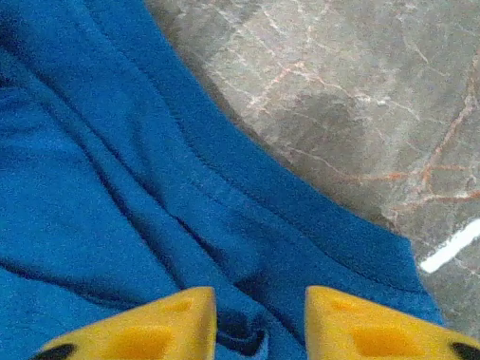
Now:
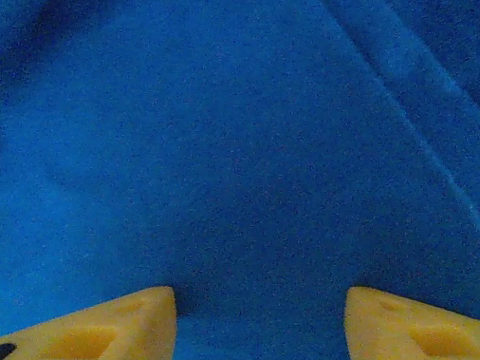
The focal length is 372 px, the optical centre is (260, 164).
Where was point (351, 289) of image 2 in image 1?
on the gripper
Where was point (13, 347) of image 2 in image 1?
on the gripper
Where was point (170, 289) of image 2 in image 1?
on the gripper
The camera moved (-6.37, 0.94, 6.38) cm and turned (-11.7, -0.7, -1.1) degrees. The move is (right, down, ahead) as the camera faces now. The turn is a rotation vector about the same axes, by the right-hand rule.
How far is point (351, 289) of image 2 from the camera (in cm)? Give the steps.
Same point in image 1: it moves with the camera, so can't triangulate
Estimated depth ~ 8.9 cm
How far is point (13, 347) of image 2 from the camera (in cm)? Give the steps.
Same point in image 1: it moves with the camera, so can't triangulate
Estimated depth ~ 6.4 cm
